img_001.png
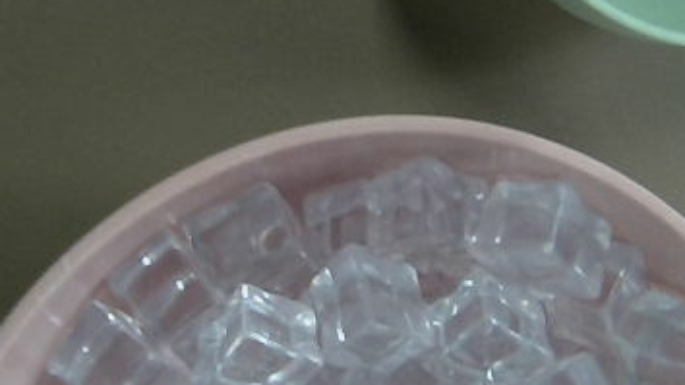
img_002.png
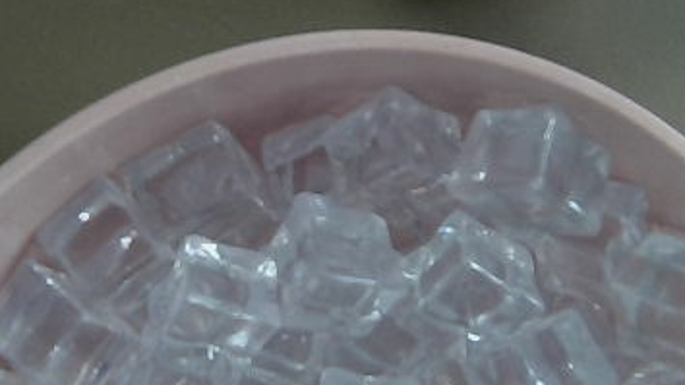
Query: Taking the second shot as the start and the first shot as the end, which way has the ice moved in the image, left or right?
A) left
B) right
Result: A
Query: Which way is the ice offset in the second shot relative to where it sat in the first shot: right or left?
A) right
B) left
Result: A
